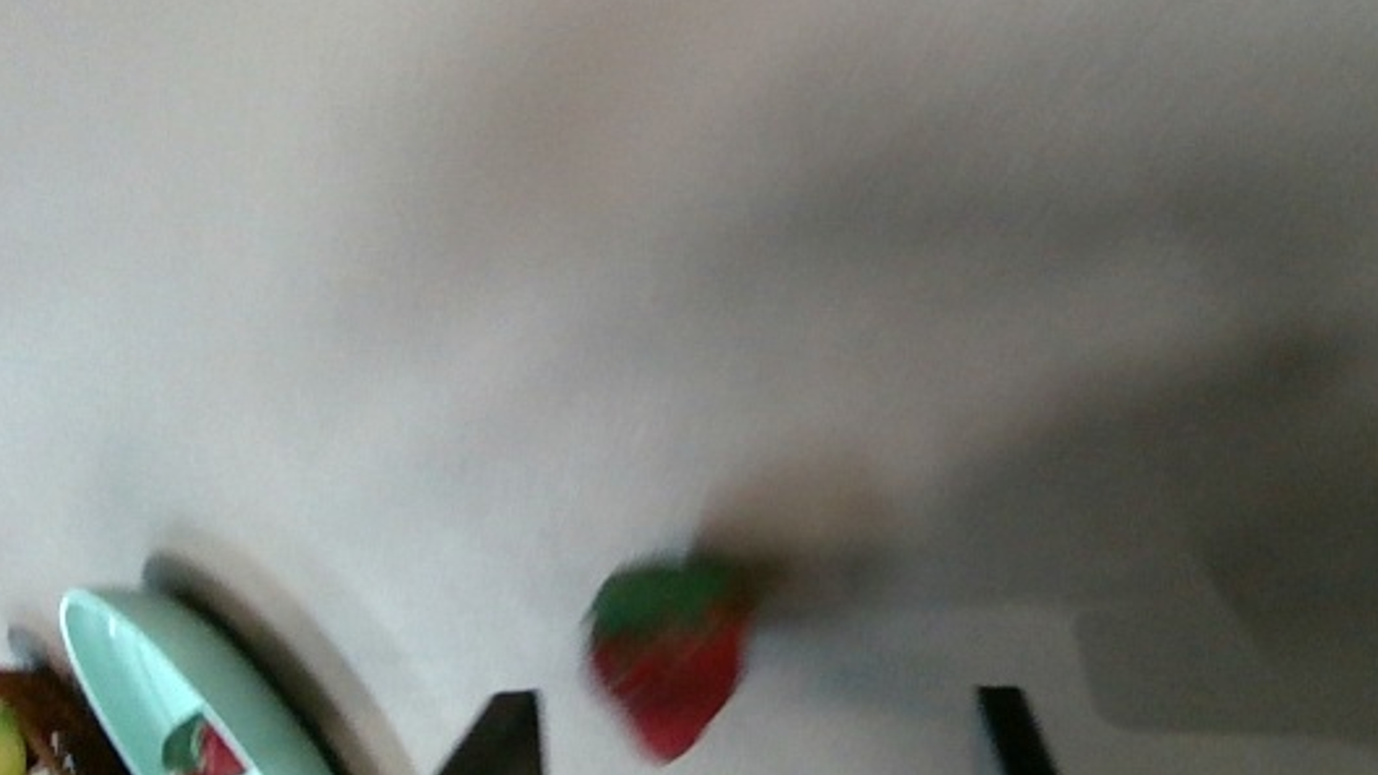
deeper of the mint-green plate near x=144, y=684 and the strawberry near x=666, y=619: mint-green plate
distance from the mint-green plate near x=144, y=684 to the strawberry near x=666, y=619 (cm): 34.5
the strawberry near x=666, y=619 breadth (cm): 3.4
